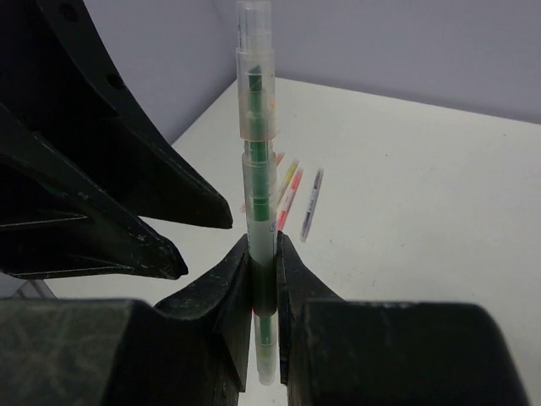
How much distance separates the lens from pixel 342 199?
0.57 m

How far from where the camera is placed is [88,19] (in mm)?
148

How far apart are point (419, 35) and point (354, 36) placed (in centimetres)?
12.7

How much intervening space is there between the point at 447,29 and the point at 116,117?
22.11 inches

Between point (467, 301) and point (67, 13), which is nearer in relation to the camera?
point (67, 13)

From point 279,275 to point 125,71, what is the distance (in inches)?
29.66

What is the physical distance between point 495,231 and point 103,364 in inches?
21.20

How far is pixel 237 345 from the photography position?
3.66 inches

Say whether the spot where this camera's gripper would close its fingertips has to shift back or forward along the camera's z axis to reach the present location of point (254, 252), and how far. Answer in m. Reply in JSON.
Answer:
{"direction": "back", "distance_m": 0.033}

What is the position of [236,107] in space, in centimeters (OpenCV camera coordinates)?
(-10.2, -23.3, 82.9)

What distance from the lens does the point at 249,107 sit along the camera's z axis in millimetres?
88

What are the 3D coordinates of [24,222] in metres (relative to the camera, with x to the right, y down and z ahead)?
(-0.099, 0.008, 0.128)

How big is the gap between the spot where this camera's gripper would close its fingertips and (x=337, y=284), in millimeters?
367

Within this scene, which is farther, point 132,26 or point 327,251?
point 132,26

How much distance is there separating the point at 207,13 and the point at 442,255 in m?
0.75

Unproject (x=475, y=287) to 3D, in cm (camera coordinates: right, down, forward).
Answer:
(25.8, 11.2, 42.9)

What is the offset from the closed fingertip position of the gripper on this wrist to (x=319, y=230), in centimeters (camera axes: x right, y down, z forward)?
(7.6, 3.0, 40.2)

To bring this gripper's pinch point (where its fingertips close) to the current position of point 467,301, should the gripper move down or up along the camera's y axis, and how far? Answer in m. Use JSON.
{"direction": "down", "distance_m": 0.110}

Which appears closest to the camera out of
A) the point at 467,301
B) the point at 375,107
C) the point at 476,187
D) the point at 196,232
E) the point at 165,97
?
the point at 467,301

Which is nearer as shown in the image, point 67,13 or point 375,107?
point 67,13

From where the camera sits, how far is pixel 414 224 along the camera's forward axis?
505mm

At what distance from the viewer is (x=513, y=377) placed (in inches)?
1.15

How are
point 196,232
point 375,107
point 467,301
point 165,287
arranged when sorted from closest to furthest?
point 467,301, point 165,287, point 196,232, point 375,107

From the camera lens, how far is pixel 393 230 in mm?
510

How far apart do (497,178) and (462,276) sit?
174mm

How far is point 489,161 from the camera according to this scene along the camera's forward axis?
528 mm

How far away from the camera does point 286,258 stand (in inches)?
4.37
